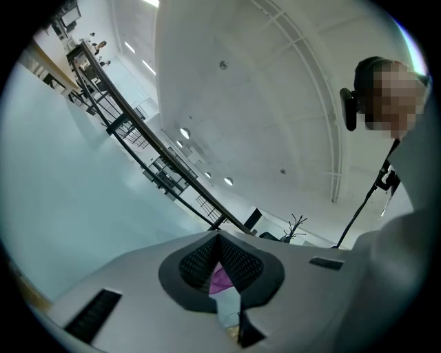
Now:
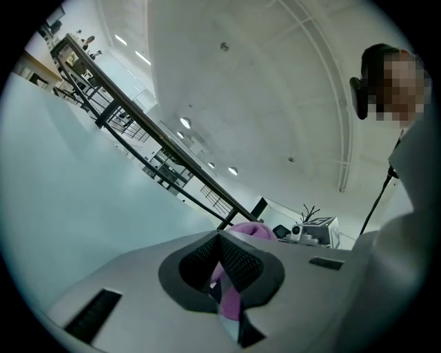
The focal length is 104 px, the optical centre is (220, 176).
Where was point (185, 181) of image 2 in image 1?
[181, 190]
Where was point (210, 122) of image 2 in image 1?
[208, 133]
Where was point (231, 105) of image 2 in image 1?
[228, 119]
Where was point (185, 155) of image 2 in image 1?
[180, 165]
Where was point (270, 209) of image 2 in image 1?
[264, 220]
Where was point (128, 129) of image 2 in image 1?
[130, 134]
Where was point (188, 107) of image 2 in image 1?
[188, 118]
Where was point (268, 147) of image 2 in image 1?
[262, 160]
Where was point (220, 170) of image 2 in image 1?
[216, 180]
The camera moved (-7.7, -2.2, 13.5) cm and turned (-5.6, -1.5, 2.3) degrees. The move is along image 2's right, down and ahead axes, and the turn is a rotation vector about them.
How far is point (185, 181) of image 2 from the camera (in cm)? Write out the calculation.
Same point in image 1: (181, 190)
Lens distortion: small
Corrected for the turn = (181, 190) rotated by (5.6, 1.5, -2.3) degrees = (185, 181)
Parallax in x = 185 - 185 = 0 px, too small to triangulate
Depth by eye: about 699.1 cm
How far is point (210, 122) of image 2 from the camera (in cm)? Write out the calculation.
Same point in image 1: (208, 133)
Lens distortion: small
Corrected for the turn = (208, 133) rotated by (5.6, 1.5, -2.3) degrees = (208, 121)
Parallax in x = 208 - 210 = -2 px, too small to triangulate
Depth by eye: about 408.4 cm
